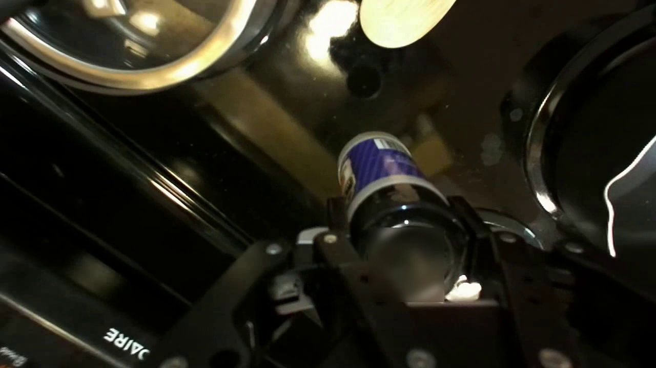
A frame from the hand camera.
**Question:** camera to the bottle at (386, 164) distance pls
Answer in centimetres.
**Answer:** I'd say 18.9 cm.

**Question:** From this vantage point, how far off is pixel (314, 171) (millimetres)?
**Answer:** Maybe 379 mm.

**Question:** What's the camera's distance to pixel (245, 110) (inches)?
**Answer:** Somewhere near 13.9 in.

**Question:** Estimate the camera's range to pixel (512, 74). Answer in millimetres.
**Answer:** Depth: 325 mm.

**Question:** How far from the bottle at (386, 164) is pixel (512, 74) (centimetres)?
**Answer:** I'd say 20.6 cm.

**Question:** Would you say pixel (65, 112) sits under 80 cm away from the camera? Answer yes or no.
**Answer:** Yes

